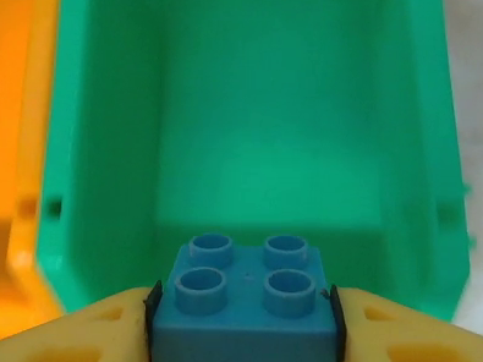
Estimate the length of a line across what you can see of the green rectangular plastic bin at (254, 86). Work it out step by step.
Physical span: about 11.9 cm
Edge pixels: (55, 76), (449, 76)
Span in pixels = 449 - 55 = 394 px
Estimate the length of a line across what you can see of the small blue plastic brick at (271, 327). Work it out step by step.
Physical span: about 2.9 cm
Edge pixels: (155, 326), (335, 329)
Span in pixels = sqrt((335 - 155)^2 + (329 - 326)^2) = 180 px
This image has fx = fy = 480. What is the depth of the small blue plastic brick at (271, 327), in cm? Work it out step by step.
Depth = focal length * physical span / span in pixels = 480 * 2.9 / 180 = 7.7 cm
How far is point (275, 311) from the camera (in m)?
0.080
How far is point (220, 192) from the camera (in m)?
0.216
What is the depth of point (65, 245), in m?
0.142
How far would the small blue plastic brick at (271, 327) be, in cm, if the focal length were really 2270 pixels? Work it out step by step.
Depth = focal length * physical span / span in pixels = 2270 * 2.9 / 180 = 36.6 cm
